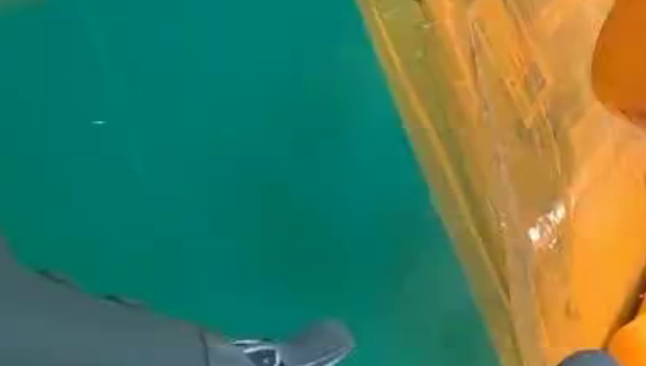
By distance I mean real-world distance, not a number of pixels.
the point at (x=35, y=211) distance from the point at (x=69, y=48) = 2 inches.
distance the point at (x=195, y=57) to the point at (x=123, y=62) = 1 inch.
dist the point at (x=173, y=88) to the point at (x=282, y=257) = 3 inches.
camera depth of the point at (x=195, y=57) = 10 inches.
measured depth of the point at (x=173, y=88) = 9 inches.
